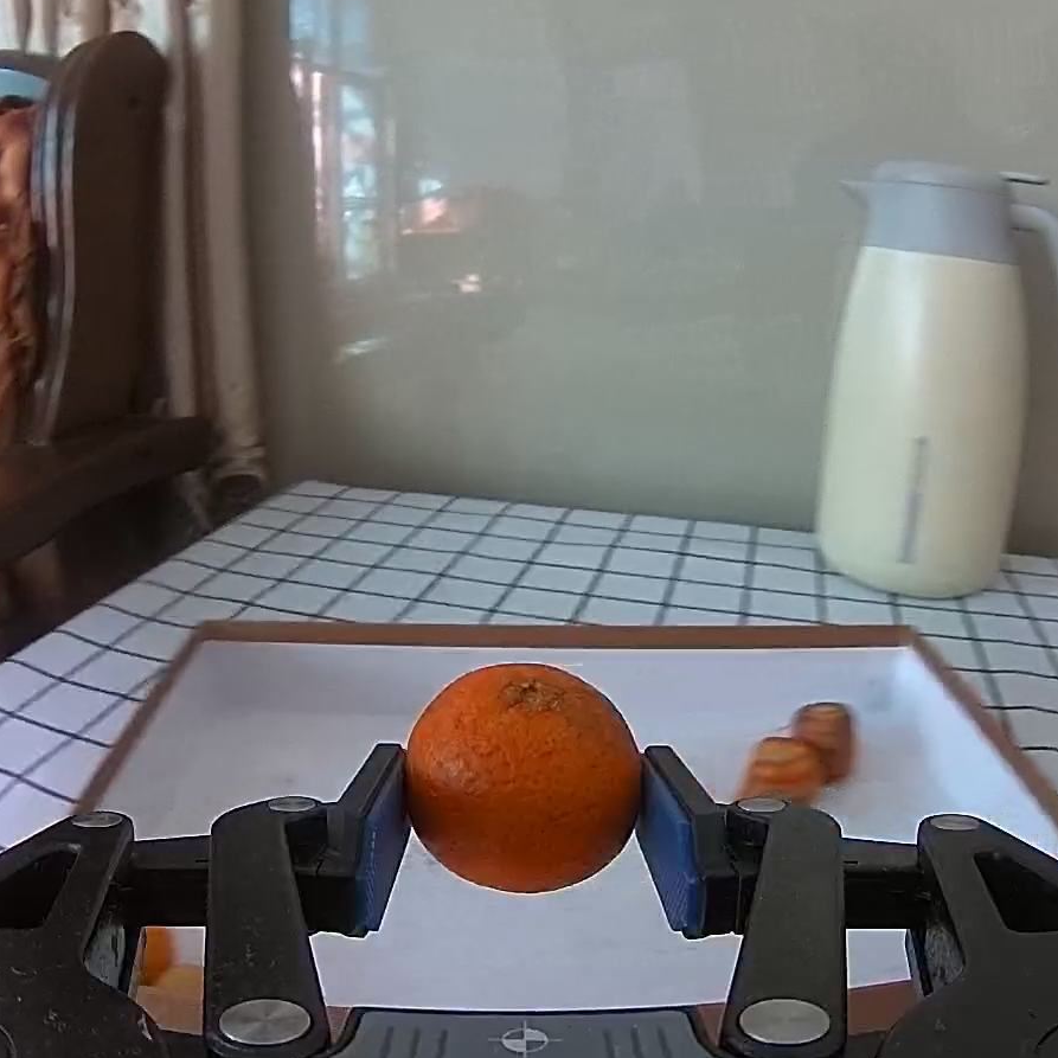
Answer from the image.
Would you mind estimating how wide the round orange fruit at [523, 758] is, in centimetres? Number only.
3.6
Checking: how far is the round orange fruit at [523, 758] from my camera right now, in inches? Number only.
5.0
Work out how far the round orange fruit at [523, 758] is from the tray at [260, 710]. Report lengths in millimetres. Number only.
300
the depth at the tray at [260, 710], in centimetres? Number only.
39.7
